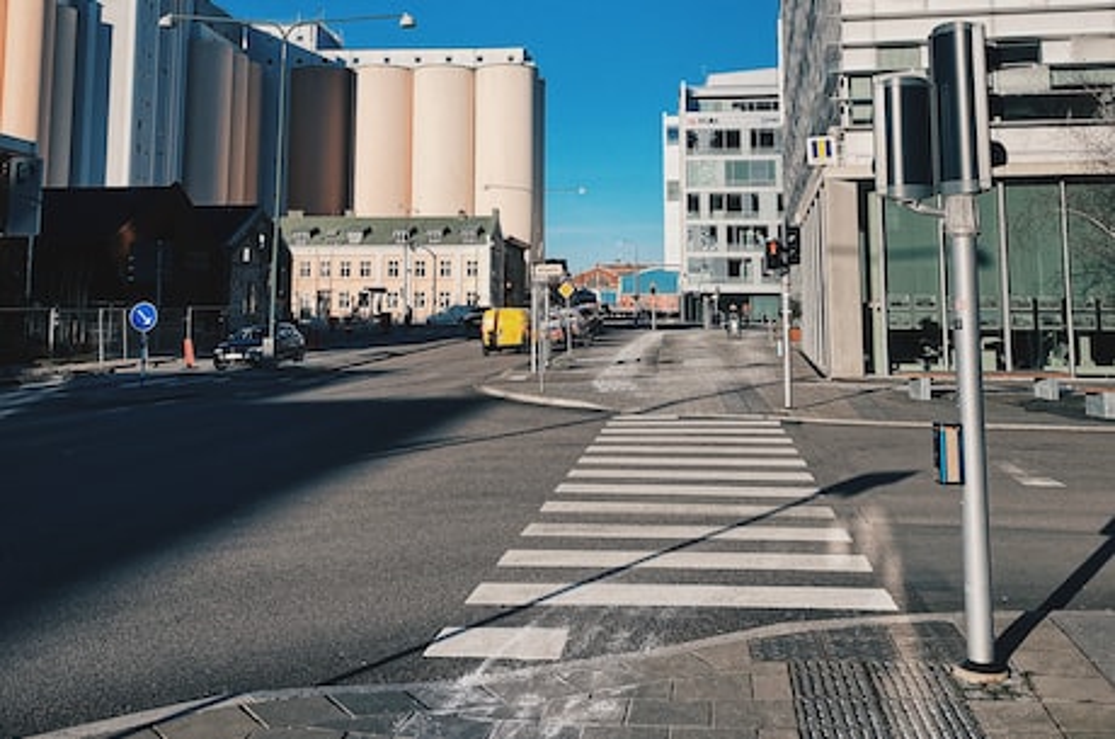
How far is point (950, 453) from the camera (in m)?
4.04
